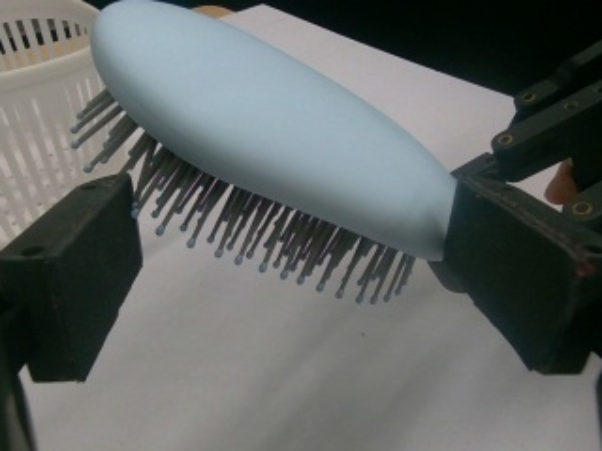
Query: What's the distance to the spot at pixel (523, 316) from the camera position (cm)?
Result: Looks like 7.8 cm.
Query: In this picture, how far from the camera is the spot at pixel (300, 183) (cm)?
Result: The depth is 9.6 cm.
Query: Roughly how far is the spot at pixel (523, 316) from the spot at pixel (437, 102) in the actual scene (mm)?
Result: About 361 mm.
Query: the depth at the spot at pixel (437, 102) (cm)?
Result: I'd estimate 40.1 cm.
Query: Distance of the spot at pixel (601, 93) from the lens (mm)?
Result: 148 mm from the camera.
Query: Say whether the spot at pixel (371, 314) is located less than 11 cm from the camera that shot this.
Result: Nope.
